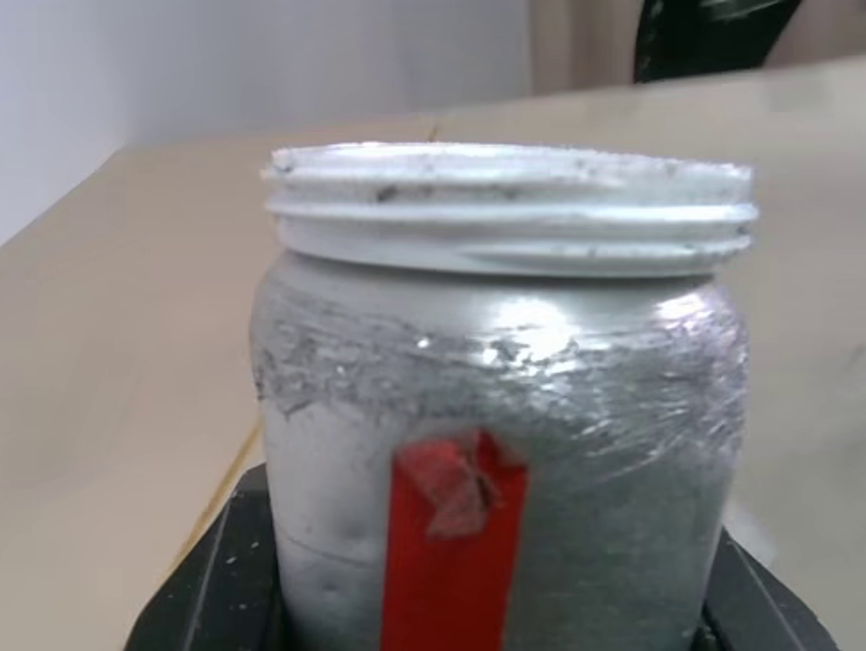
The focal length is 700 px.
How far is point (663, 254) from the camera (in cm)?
5.5
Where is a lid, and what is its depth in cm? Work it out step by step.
Position in the image: (448, 207)
Opposite edges: (270, 200), (753, 219)
Apparent size = √((753 - 270)² + (219 - 200)²) = 483 px
Actual size ≈ 4.1 cm
Depth = focal length · actual size / apparent size = 700 · 4.1 / 483 = 5.9 cm
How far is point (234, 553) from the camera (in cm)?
6.9
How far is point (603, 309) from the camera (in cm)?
5.5
